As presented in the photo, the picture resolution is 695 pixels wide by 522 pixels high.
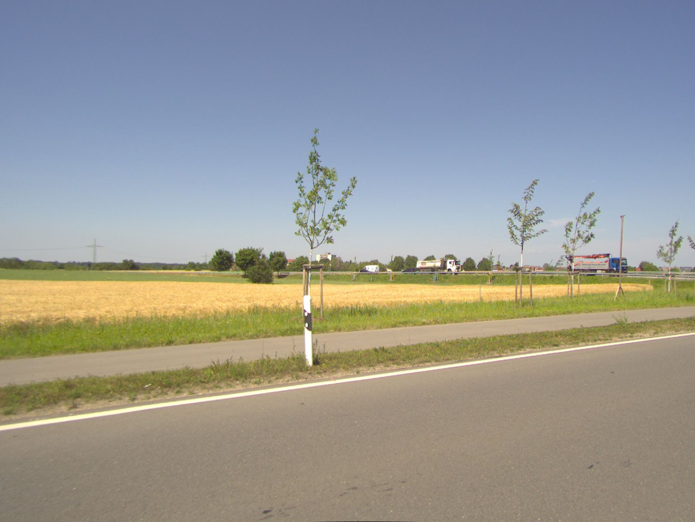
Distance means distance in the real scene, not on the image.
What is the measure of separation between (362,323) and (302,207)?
184 inches

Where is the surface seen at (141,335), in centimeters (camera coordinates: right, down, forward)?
(-485, 169, 1034)

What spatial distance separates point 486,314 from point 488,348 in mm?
7996

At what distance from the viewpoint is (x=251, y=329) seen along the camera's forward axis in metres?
11.4

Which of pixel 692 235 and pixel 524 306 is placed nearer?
pixel 524 306

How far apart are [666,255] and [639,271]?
2945 centimetres

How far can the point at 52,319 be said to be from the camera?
12.2 metres

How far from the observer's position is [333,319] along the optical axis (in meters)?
13.6

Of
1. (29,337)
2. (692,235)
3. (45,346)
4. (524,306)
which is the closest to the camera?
(45,346)

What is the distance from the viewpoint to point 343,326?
40.0 ft

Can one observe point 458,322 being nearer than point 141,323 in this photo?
No

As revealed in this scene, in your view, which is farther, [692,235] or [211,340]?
[692,235]

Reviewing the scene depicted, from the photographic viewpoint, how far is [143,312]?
1362 cm

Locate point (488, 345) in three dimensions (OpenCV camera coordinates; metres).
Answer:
(2.55, 1.46, 7.63)

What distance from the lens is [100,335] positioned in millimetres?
10652

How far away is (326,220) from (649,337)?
31.3ft

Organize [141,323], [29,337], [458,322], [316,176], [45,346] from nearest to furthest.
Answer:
[45,346]
[29,337]
[141,323]
[458,322]
[316,176]

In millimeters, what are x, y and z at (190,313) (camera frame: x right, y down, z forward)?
(-5149, 1657, 14269)

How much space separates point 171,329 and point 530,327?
9448 mm

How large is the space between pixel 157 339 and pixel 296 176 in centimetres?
657

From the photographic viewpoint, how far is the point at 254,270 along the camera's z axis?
255 ft

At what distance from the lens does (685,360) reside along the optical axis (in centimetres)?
650

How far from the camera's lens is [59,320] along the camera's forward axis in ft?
38.7
